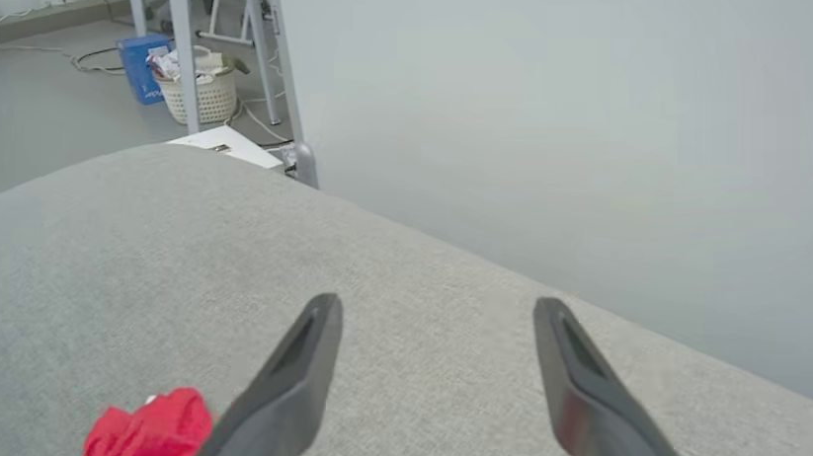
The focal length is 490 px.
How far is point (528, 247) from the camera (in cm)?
63.1
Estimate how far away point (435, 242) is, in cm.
45.3
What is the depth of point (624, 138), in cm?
47.8
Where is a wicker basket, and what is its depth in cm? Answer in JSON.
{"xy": [216, 93], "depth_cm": 149.0}
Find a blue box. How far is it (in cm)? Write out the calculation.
Position in the image: (132, 46)
Edge pixels: (142, 36), (155, 103)
Size in the image = √((155 − 142)² + (103 − 36)²) = 68 px
Physical size ≈ 22.6 cm
Depth = focal length × physical size ÷ size in the image = 490 × 22.6 ÷ 68 = 162.9 cm
